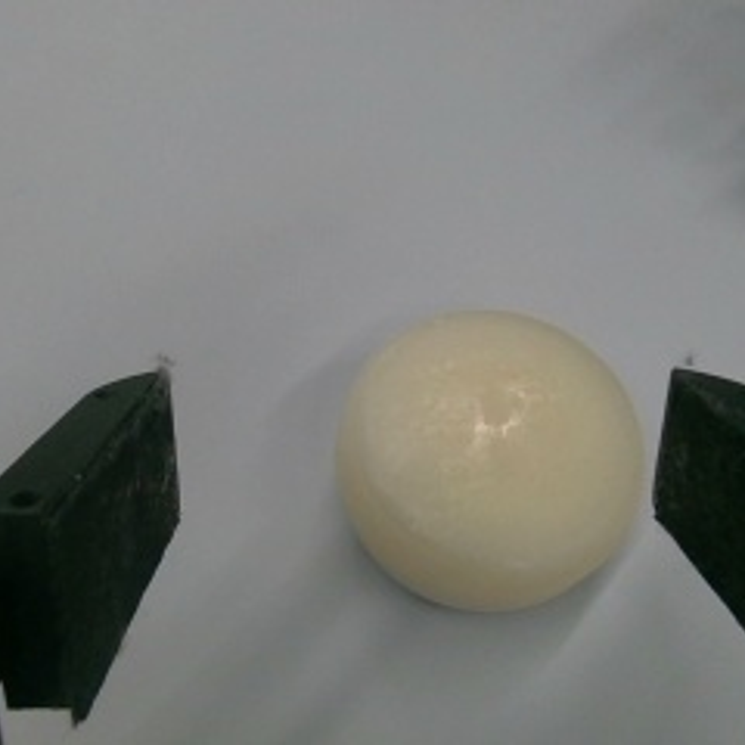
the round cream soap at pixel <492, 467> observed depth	0.138 metres
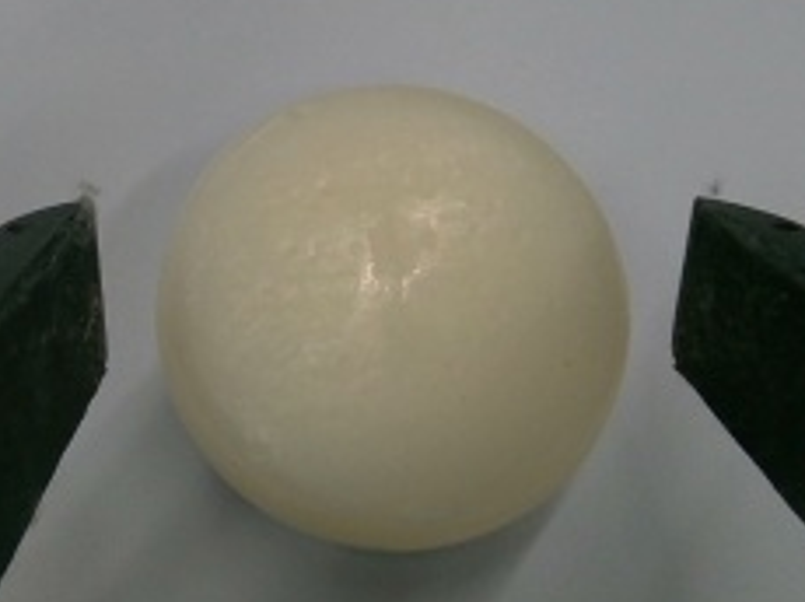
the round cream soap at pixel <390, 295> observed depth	0.100 metres
